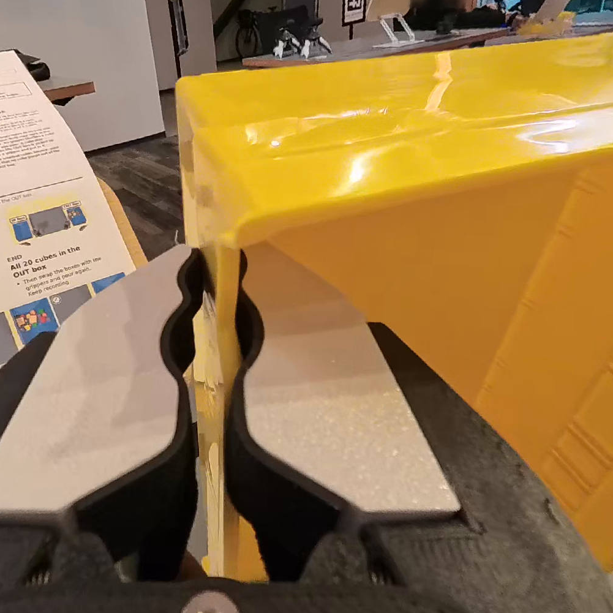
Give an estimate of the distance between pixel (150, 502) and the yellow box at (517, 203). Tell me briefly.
My estimate is 0.205 m.

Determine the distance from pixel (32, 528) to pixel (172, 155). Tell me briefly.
Somewhere around 4.508 m.

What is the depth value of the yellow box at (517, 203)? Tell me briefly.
It's 0.226 m away.

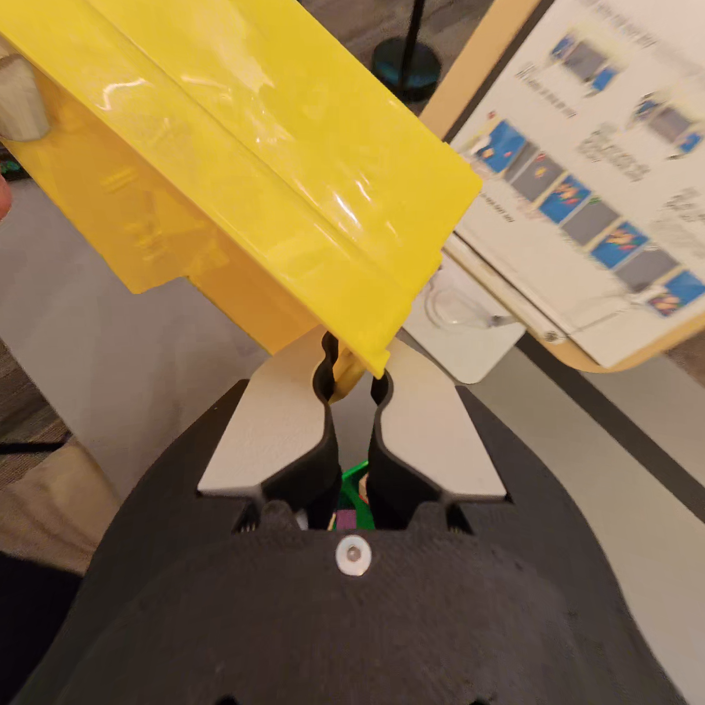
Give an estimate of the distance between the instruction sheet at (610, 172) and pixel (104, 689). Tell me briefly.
My estimate is 0.403 m.

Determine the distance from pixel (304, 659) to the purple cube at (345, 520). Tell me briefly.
Somewhere around 0.378 m.

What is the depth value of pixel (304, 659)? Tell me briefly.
It's 0.039 m away.

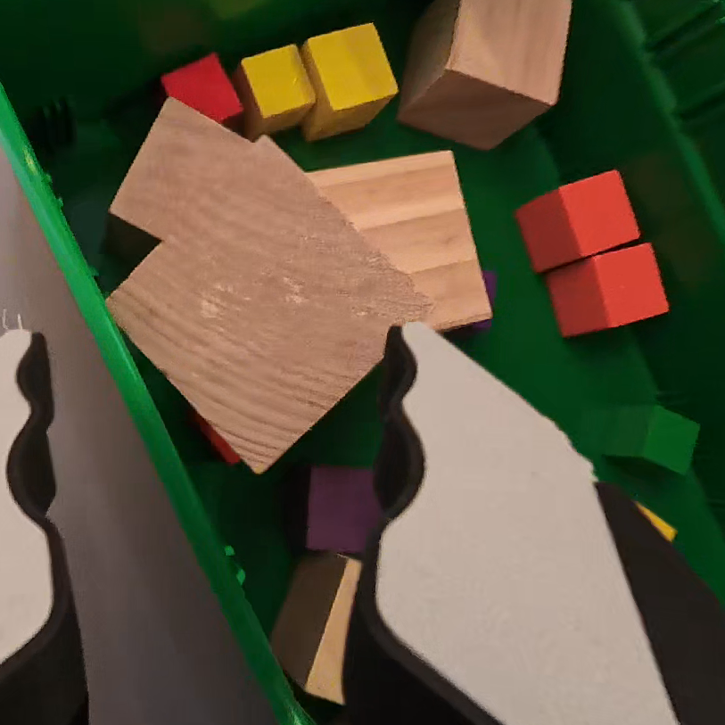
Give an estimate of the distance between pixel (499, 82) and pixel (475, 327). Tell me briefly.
My estimate is 0.082 m.

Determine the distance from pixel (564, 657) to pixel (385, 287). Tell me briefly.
Somewhere around 0.094 m.

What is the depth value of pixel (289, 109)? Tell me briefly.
It's 0.233 m away.

